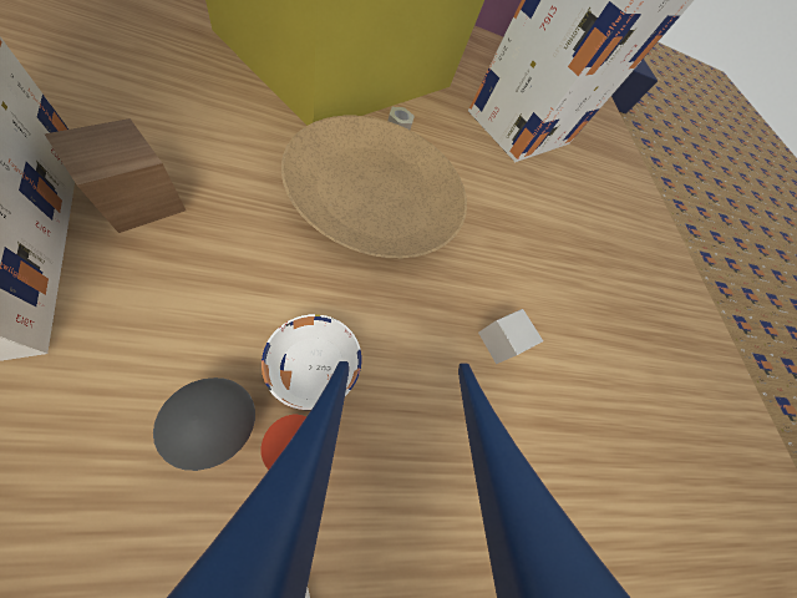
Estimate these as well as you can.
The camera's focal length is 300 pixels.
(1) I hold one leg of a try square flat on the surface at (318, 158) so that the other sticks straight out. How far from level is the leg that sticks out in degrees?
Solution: Approx. 68 degrees
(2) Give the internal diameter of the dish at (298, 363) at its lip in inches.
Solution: Approx. 2.1 in
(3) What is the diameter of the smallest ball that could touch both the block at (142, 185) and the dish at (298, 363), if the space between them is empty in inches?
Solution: Approx. 4.8 in
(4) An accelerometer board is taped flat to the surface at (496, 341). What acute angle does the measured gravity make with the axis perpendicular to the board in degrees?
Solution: Approx. 90 degrees
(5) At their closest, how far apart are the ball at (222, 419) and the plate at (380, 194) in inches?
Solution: Approx. 4.5 in
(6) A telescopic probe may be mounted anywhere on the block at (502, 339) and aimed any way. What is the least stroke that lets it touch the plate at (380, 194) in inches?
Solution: Approx. 2.9 in
